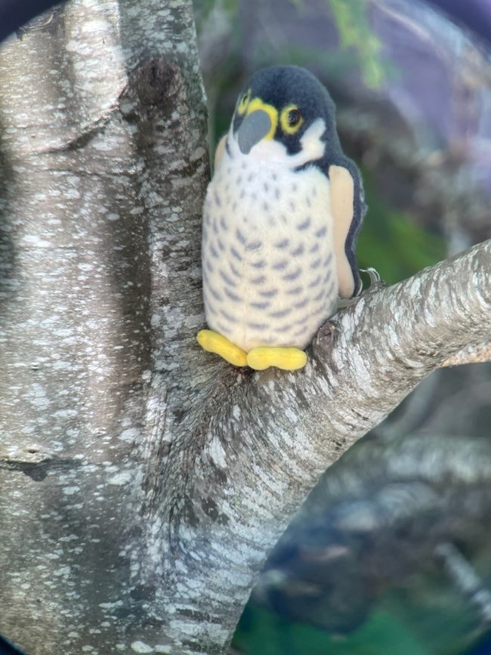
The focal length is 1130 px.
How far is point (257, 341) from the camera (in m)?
0.55
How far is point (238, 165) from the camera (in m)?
0.52
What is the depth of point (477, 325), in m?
0.48
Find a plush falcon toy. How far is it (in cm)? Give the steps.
Location: (279, 224)
Edge pixels: (264, 367), (295, 68)
Size in the image = sqrt((295 - 264)**2 + (367 - 68)**2) = 301 px
Real size ~ 14.0 cm
Depth = focal length * real size / size in the image = 1130 * 14.0 / 301 = 52.6 cm
